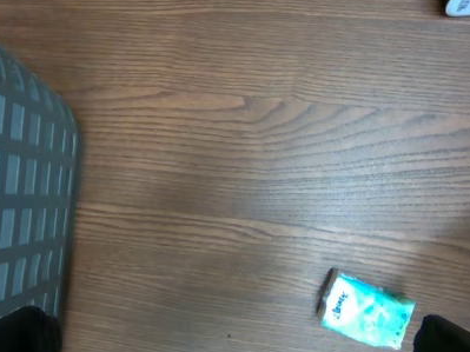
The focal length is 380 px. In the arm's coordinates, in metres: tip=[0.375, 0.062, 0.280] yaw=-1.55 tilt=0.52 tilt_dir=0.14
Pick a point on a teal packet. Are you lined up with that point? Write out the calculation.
Teal packet: at (366, 312)
Where the gripper would land: (252, 246)
Gap right in the picture ≈ 0.104 m
Gap up in the picture ≈ -0.056 m
Picture right, in the arm's axes = (cos(yaw), sin(yaw)) = (cos(-1.55), sin(-1.55)) = (0.021, -1.000)
Picture up, in the arm's axes = (-sin(yaw), cos(yaw)) = (1.000, 0.021)
Move = gap right × picture right + gap up × picture up = 0.104 × (0.021, -1.000) + (-0.056) × (1.000, 0.021) = (-0.054, -0.105) m
Goal = tip + move = (0.375, 0.062) + (-0.054, -0.105) = (0.321, -0.043) m
Distance to move = √((-0.054)² + (-0.105)²) = 0.118 m
Lined up (within 0.02 m)? 0.118 ≥ 0.02, so no
